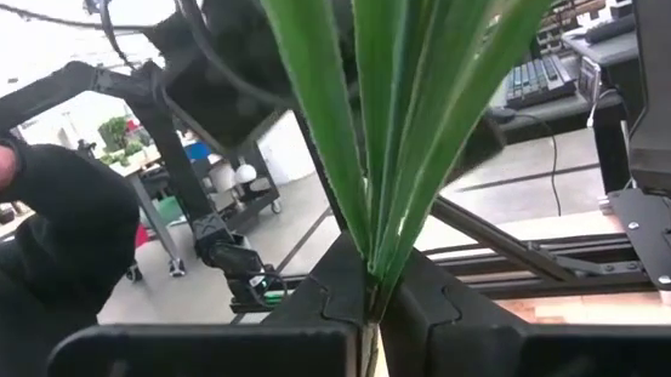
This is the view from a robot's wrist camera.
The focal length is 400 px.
From the fingertips, the distance to the dark sleeve comes to 445 millimeters.
